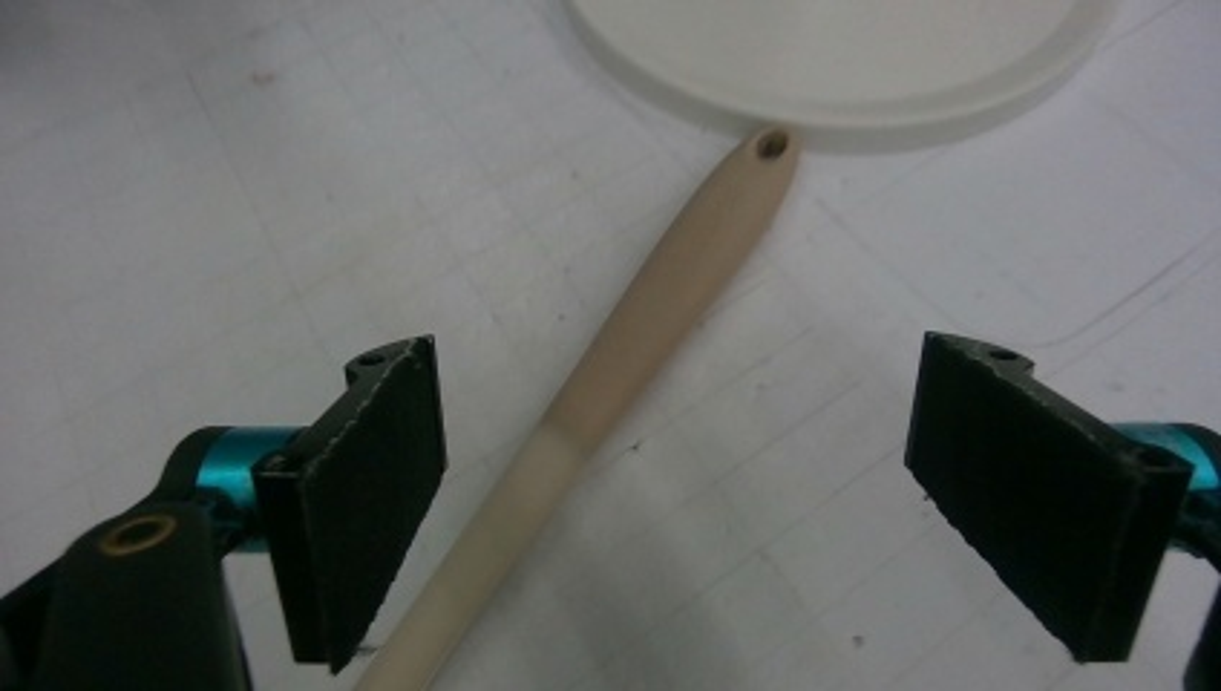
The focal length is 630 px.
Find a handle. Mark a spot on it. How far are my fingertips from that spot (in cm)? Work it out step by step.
Where the fingertips would meet: pixel (659, 381), depth ~ 11.2 cm
Handle: pixel (634, 346), depth ~ 16.6 cm
Forward = object depth - fingertip depth = 16.6 - 11.2 = 5.4 cm
Right of the fingertips ~ -0.2 cm
Down from the fingertips ~ -0.6 cm
Total distance = sqrt(forward**2 + right**2 + down**2) = sqrt(5.4**2 + (-0.2)**2 + (-0.6)**2) = 5.4 cm
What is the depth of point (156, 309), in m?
0.19
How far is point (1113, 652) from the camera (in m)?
0.07
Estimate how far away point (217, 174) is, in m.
0.22
